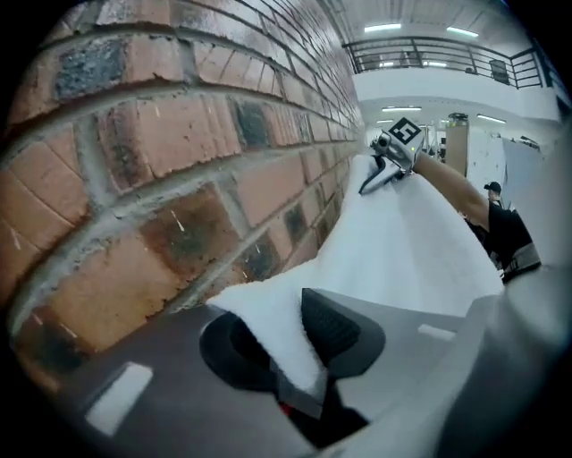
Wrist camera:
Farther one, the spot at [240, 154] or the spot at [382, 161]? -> the spot at [382, 161]
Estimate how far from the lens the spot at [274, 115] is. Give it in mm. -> 122 millimeters
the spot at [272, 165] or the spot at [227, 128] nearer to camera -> the spot at [227, 128]
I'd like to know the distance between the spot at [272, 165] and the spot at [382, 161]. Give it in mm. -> 264 millimeters
